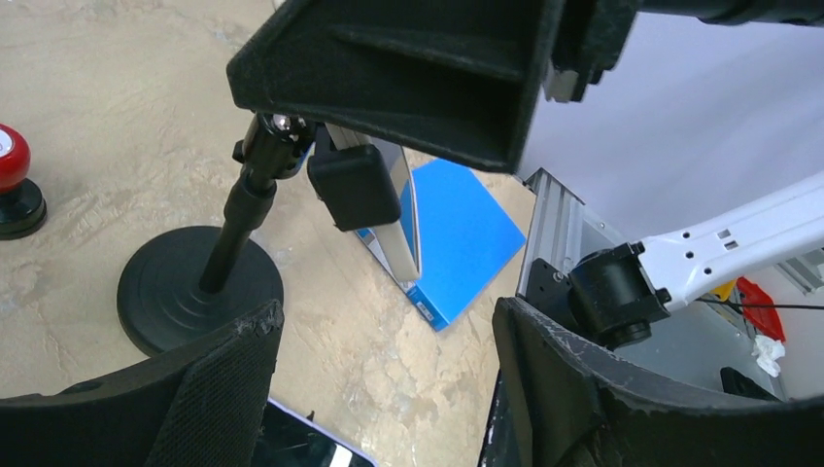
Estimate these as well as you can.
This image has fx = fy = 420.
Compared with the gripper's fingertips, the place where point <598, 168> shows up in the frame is higher.
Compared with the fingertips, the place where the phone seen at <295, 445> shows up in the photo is lower.
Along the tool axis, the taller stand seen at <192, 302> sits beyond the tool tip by 8 cm.
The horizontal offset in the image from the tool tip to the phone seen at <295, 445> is 8 cm left.
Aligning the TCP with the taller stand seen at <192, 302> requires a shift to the left.
